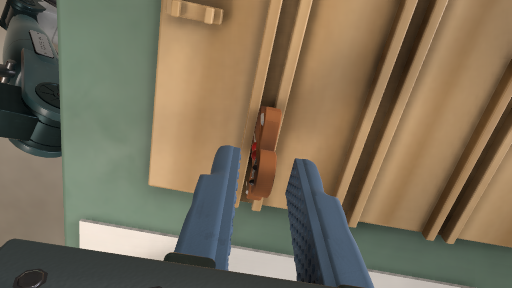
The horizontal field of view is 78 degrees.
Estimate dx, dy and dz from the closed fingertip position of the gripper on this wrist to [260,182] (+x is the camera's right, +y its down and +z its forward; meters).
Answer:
(-0.002, 0.004, -0.013)

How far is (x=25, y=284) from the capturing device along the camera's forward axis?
0.171ft

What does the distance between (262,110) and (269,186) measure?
64mm

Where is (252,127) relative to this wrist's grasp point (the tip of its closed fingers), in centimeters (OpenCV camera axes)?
(-0.6, -2.3, 4.5)

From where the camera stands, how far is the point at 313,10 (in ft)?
0.581

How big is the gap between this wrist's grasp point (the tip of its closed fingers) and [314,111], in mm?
68

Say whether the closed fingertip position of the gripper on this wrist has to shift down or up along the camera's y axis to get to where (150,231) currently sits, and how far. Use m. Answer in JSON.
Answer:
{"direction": "down", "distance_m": 0.056}

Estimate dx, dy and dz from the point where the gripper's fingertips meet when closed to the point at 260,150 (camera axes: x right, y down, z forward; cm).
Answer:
(-0.2, -1.0, -0.4)

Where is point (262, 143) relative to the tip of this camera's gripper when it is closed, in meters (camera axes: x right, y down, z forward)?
(-0.001, -0.013, 0.002)

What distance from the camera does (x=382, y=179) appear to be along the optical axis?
221 mm

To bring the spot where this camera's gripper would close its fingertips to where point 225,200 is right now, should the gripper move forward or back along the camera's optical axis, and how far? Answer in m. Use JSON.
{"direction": "back", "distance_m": 0.045}

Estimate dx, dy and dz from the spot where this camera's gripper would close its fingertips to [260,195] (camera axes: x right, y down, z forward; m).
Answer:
(-0.002, 0.011, -0.007)

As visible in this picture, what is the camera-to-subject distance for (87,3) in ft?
0.609

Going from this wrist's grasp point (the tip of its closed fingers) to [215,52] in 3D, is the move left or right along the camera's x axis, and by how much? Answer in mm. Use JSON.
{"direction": "left", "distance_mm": 27}

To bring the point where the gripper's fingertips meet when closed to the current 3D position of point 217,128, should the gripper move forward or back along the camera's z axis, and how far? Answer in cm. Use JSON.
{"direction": "forward", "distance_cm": 5.4}

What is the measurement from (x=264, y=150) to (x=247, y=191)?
0.103 feet

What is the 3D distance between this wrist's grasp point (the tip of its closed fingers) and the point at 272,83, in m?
0.065

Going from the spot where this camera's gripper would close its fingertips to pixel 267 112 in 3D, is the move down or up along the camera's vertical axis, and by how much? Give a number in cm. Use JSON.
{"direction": "up", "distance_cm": 2.8}

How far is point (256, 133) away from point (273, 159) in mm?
47

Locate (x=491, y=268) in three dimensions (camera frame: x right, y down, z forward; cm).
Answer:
(19.7, 10.4, 26.7)
